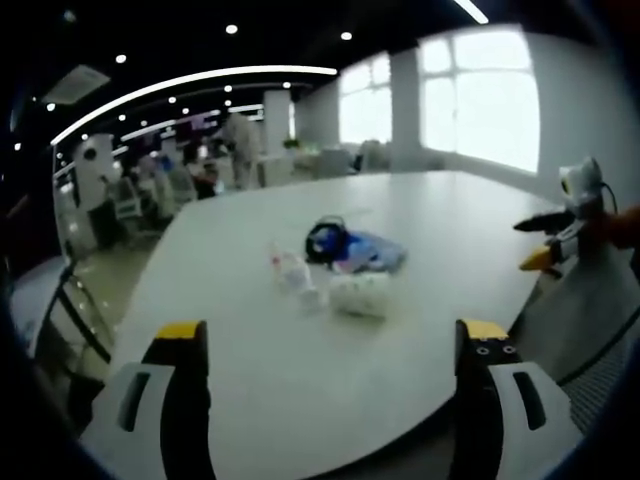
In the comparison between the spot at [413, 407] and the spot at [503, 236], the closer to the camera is the spot at [413, 407].
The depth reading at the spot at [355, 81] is 3.513 m.
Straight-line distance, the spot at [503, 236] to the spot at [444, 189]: 0.605 m.
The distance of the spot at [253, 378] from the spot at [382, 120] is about 3.905 m.
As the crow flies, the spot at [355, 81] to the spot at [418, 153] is 3.056 m.
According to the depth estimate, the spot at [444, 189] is 1.052 m from the camera.
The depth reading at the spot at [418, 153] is 1.673 m.
